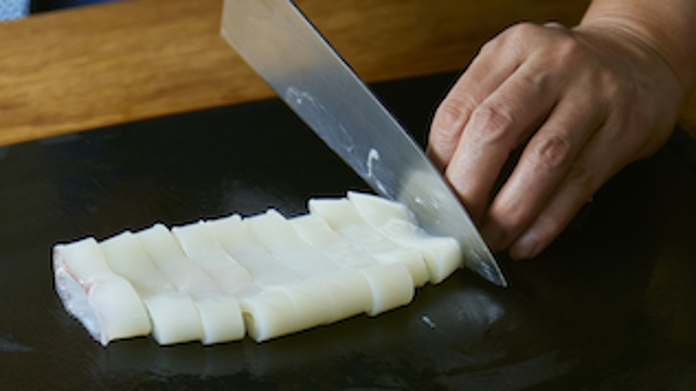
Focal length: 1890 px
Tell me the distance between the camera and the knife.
71.4 centimetres
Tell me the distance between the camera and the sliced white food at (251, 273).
66.5 centimetres
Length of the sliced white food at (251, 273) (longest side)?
13.9 centimetres
